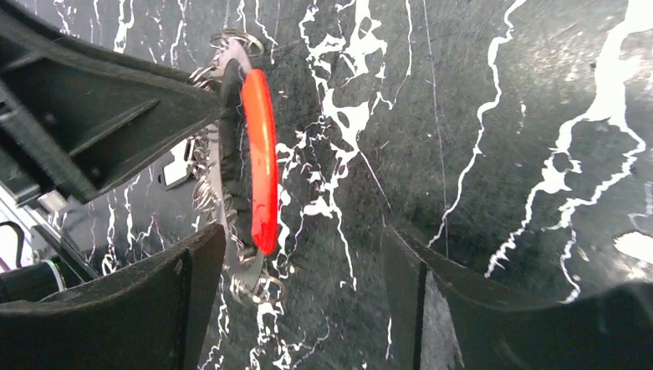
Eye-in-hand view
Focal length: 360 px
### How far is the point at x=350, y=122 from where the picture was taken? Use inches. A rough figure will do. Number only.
7

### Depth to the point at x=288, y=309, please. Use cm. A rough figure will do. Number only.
22

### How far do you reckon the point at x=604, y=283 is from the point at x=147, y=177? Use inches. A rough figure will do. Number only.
12

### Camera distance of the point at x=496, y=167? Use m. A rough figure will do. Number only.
0.14

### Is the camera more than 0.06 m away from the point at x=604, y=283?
yes

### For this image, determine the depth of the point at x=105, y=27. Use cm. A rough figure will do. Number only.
30

